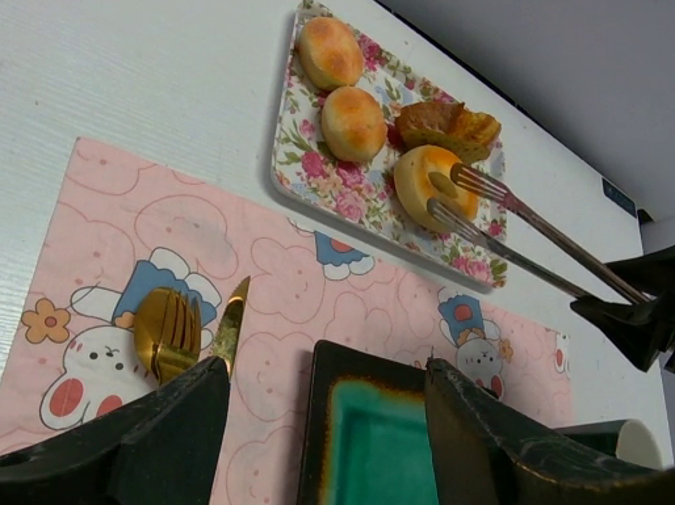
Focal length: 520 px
how far do the fingers have to go forward to get to the gold knife at column 226, row 340
1: 13.1 cm 2: 2.7 cm 3: 6.0 cm 4: 28.6 cm
1
Distance from the jaw tips to the bread at column 331, row 57 along the approach axis?
1: 9.5 cm 2: 37.1 cm 3: 4.8 cm 4: 18.8 cm
2
Checking alignment with the gold knife at column 226, row 340: does the arm go left or right?
1: right 2: left
2
What distance along the pointing axis separates the jaws from the plate at column 355, row 192?
1: 6.4 cm 2: 2.9 cm 3: 30.1 cm 4: 13.9 cm
3
Sideways, where's the plate at column 355, row 192 compared to the fingertips?
Right: 1.4 cm
